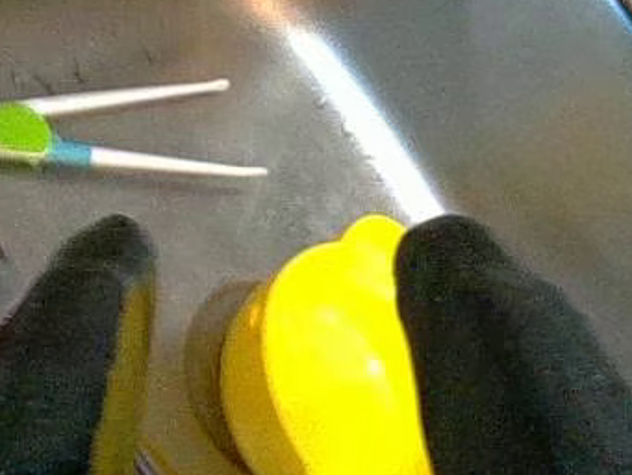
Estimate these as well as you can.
**Question:** camera to the green tag near [17, 130] longer than camera to the point at [271, 175]? Write 1 for yes and 0 for no.
**Answer:** 0

**Question:** For this image, is the camera closer to the point at [371, 125] or not, when compared with the small yellow cup near [327, 407]? Write 1 for yes and 0 for no.
**Answer:** 0

**Question:** Compare the depth of the point at [58, 212] and the point at [91, 401]. Which is farther?
**Answer:** The point at [58, 212] is further away.

**Question:** So how far away from us is the point at [106, 93] in this picture, in cm?
**Answer:** About 32 cm.

**Question:** Which is closer: the point at [553, 390], the point at [551, 78]?
**Answer:** Looks like the point at [553, 390].

